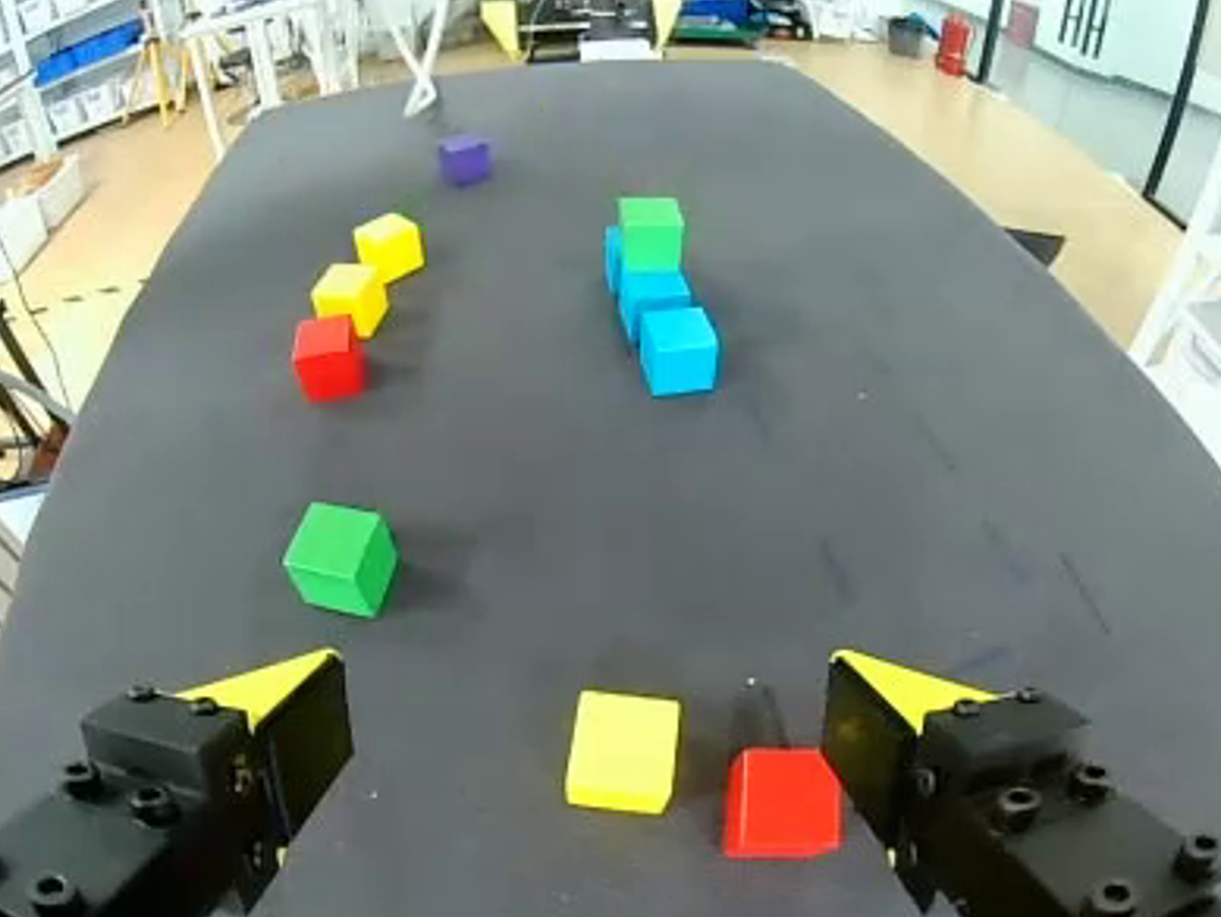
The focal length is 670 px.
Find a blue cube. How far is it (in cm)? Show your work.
Pixel: (676, 340)
Edges: (679, 309), (679, 394)
Size in pixels = 394 - 309 = 85 px
Real size ~ 4.0 cm
Distance from the camera = focal length * real size / size in pixels = 670 * 4.0 / 85 = 31.5 cm
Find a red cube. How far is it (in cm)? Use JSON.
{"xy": [783, 814], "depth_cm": 16.0}
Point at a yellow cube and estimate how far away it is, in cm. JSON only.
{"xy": [629, 736], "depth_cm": 17.7}
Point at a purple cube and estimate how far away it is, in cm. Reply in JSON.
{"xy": [469, 155], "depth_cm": 47.1}
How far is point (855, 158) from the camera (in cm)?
53.9
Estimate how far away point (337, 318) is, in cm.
31.3
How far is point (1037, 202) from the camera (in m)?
2.27
